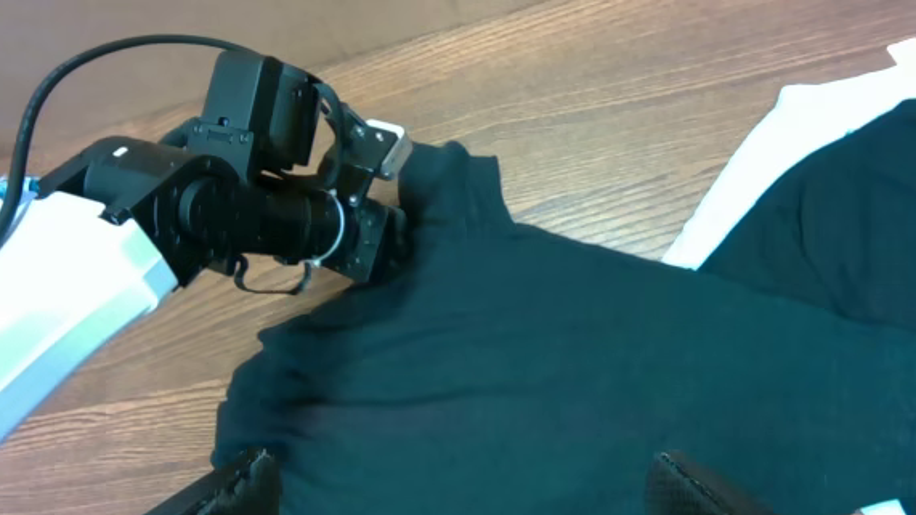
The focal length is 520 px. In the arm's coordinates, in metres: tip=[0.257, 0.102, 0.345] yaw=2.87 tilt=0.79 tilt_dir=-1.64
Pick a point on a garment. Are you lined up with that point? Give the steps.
Garment: pixel (467, 401)
Spot straight below the gripper: (549, 471)
Offset right in the image: about -0.068 m
Offset up in the image: about 0.058 m
Image right, in the arm's axes = (cos(yaw), sin(yaw)) = (cos(2.87), sin(2.87)) = (-0.963, 0.268)
Image up, in the arm's axes = (-sin(yaw), cos(yaw)) = (-0.268, -0.963)
Move = offset right * image right + offset up * image up = -0.068 * (-0.963, 0.268) + 0.058 * (-0.268, -0.963) = (0.050, -0.074) m
Goal = tip + move = (0.257, 0.102) + (0.050, -0.074) = (0.307, 0.028) m
Distance to move = sqrt(0.050^2 + (-0.074)^2) = 0.089 m
Lined up (within 0.02 m)? 0.089 >= 0.02, so no
